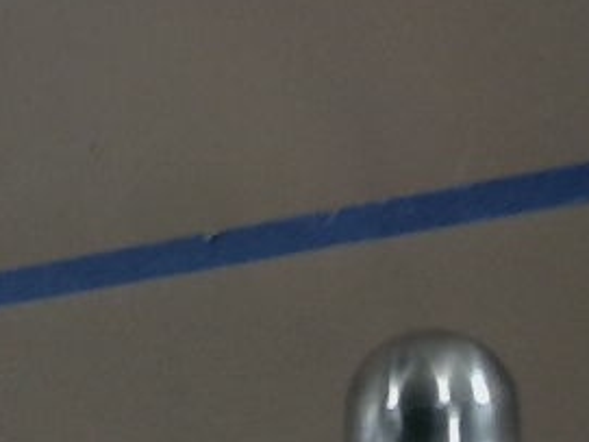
Seen from the camera, pixel (574, 277) lies at a depth of twenty-four centimetres.
The distance from the camera to pixel (231, 377) comes out to twenty-six centimetres.
Looking through the camera, pixel (409, 149) is about twenty-five centimetres away.
Seen from the camera, pixel (198, 72) lies at a depth of twenty-seven centimetres.
